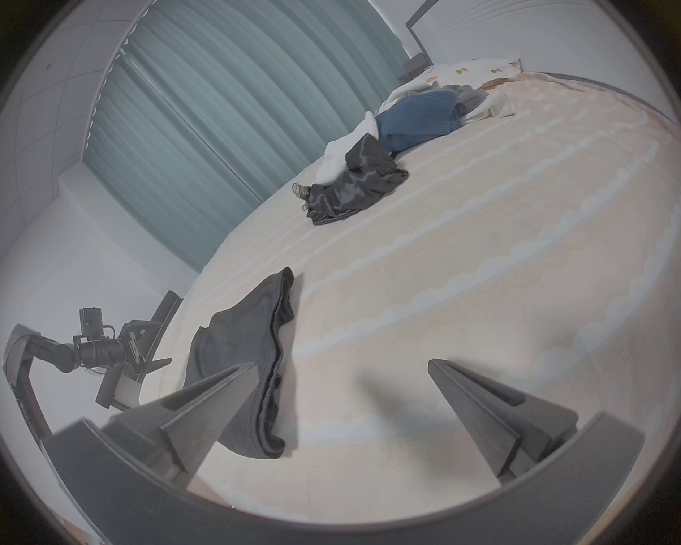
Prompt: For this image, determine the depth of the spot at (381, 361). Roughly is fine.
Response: 13 centimetres.

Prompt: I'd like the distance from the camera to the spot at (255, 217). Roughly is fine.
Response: 102 centimetres.

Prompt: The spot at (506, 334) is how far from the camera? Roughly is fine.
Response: 9 centimetres.

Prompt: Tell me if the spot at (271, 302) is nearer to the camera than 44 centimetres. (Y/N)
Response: Y.

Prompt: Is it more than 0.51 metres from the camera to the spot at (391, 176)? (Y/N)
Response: N.

